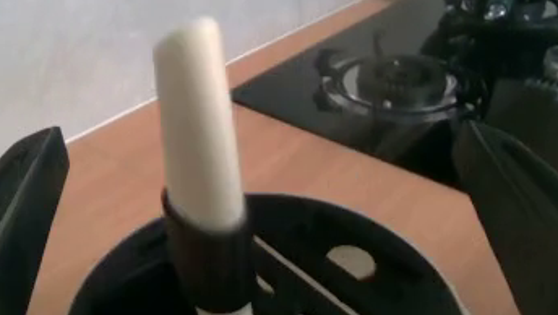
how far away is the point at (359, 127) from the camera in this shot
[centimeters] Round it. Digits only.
64
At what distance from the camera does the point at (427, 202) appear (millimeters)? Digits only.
532
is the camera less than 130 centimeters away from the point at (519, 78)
yes
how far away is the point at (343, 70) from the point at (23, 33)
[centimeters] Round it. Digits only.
41
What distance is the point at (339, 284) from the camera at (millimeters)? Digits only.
174
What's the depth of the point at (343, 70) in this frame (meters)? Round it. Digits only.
0.74
